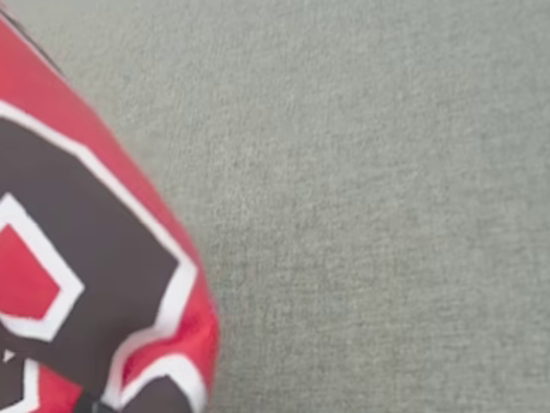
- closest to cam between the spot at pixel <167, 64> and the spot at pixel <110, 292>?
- That would be the spot at pixel <110, 292>.
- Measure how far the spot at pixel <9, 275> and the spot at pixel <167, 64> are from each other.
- The distance is about 210 millimetres.
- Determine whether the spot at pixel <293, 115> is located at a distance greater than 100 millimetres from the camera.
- Yes.
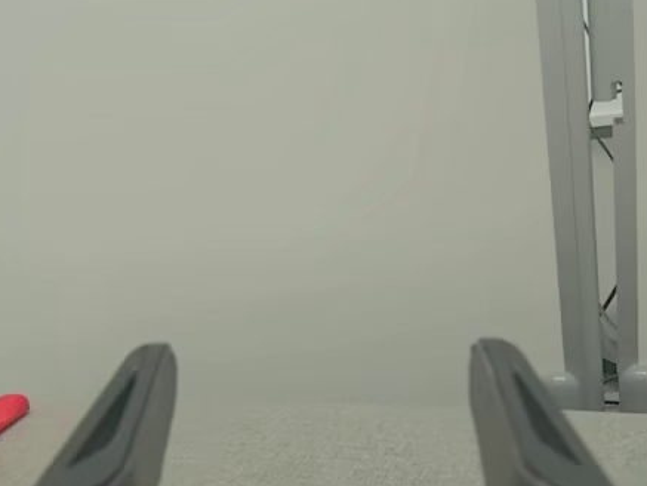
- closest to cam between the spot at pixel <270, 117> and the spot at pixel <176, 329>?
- That would be the spot at pixel <270, 117>.
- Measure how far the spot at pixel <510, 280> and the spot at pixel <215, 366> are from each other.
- The distance is about 352 millimetres.
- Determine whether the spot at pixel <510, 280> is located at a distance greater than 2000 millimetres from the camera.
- No.
